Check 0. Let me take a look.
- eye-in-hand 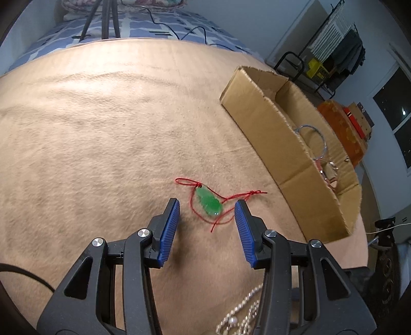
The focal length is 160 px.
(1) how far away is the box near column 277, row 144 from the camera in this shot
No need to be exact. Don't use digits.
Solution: sixteen centimetres
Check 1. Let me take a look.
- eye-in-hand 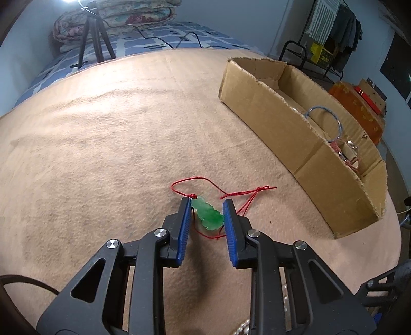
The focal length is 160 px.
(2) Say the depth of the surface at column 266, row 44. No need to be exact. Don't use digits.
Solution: one hundred forty-seven centimetres
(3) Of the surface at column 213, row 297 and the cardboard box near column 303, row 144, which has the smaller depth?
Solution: the surface at column 213, row 297
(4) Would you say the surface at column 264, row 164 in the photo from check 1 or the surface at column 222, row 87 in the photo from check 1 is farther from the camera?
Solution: the surface at column 222, row 87 in the photo from check 1
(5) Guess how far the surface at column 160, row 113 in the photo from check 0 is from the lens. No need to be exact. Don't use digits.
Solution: seventeen centimetres
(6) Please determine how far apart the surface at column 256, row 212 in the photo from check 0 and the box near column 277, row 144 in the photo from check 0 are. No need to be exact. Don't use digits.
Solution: eight centimetres
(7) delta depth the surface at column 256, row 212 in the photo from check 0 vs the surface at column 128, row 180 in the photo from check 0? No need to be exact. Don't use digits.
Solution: three centimetres
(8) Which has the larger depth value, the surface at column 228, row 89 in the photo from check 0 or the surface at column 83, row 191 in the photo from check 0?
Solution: the surface at column 228, row 89 in the photo from check 0
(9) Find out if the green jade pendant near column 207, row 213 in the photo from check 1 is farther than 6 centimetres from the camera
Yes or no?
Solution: yes
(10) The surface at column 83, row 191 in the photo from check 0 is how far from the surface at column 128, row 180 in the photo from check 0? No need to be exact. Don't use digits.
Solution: four centimetres
